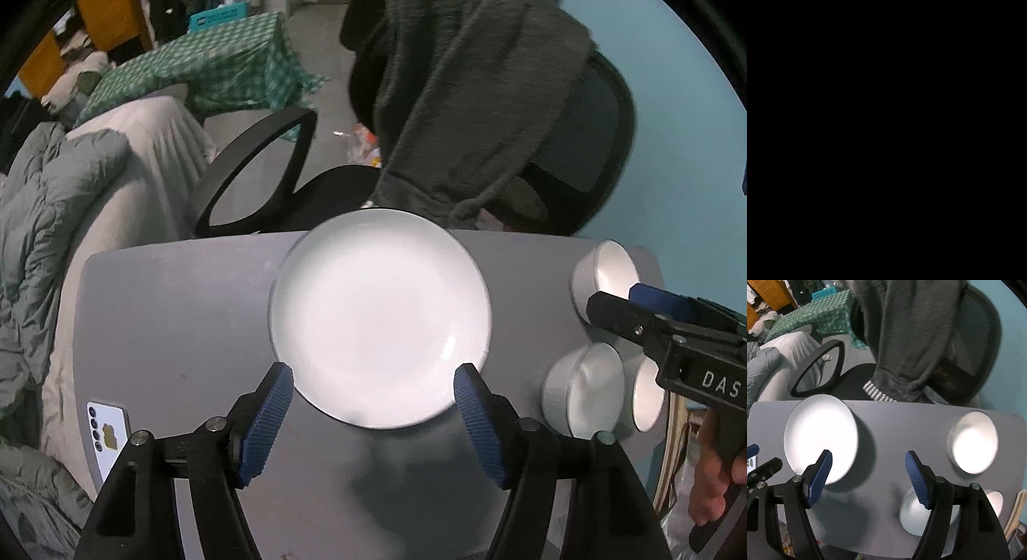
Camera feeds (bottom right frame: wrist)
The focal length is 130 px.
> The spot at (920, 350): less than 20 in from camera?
yes
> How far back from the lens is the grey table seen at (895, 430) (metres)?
about 0.253 m
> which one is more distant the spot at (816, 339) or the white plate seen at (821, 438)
the spot at (816, 339)
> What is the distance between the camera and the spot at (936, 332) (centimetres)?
about 24.4 cm
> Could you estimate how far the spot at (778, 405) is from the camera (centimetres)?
about 27.8 cm
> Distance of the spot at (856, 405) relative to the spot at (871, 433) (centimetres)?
about 6.4 cm
